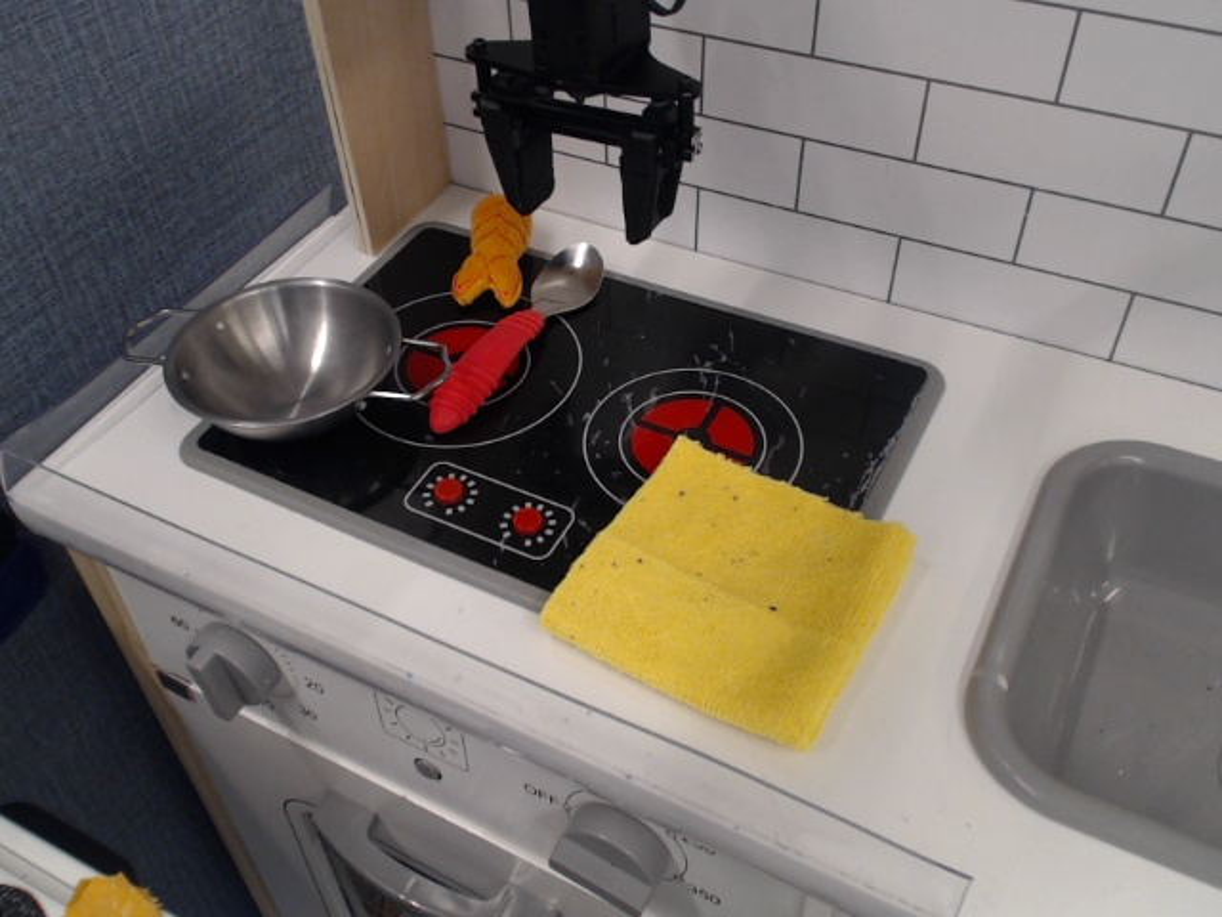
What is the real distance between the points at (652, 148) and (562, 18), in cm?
5.7
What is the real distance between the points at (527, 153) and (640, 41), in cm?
6.6
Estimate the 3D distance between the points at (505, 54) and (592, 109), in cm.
4.1
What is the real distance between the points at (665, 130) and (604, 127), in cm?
2.7
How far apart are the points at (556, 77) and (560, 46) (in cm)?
1.3
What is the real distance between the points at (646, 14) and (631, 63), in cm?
2.4
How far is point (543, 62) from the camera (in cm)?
44.3
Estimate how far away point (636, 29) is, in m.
0.45
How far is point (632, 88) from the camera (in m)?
0.43
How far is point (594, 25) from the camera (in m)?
0.42
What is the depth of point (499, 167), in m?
0.48
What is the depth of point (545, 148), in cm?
49.9
